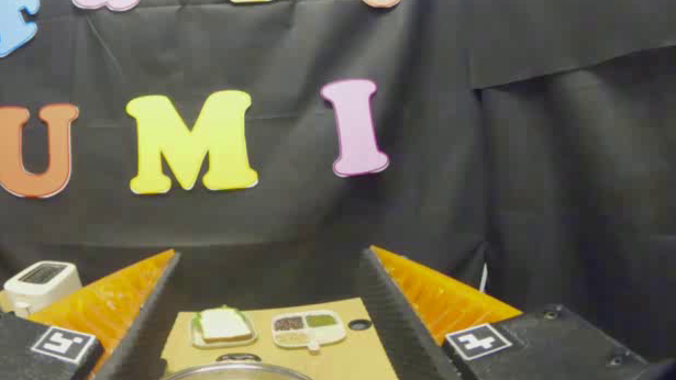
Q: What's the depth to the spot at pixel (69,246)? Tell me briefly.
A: Looking through the camera, the spot at pixel (69,246) is about 804mm away.
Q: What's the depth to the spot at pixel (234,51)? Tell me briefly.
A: Looking through the camera, the spot at pixel (234,51) is about 916mm away.
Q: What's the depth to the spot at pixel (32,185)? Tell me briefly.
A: Looking through the camera, the spot at pixel (32,185) is about 726mm away.
